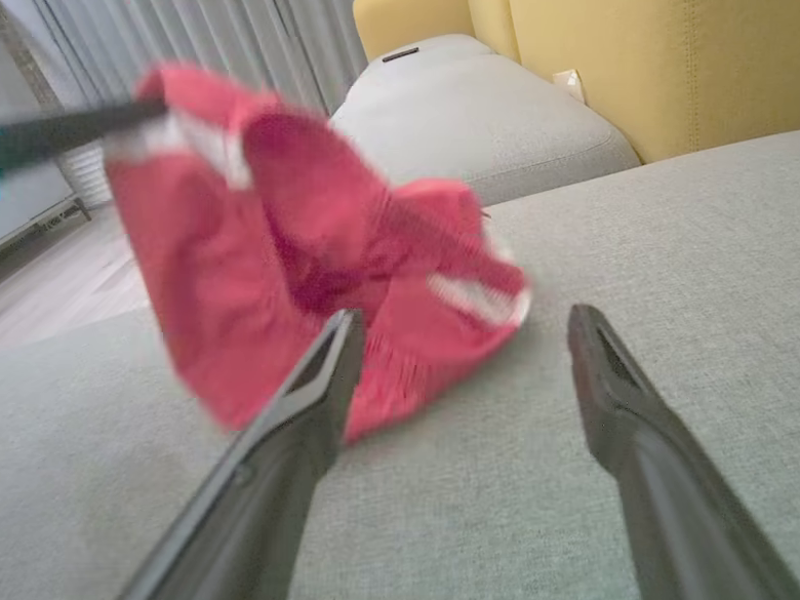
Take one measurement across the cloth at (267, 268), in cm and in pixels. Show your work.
True span ≈ 19.6 cm
Edge pixels: (113, 196), (476, 367)
Span in pixels = √((476 - 113)² + (367 - 196)²) = 401 px
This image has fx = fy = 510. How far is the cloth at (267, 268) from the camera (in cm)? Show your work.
Distance = focal length × true span / span in pixels = 510 × 19.6 / 401 = 24.9 cm
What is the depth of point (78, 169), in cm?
288.1
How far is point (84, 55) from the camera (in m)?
3.458
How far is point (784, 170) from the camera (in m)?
0.375
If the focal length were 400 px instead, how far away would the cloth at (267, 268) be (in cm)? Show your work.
Distance = focal length × true span / span in pixels = 400 × 19.6 / 401 = 19.6 cm
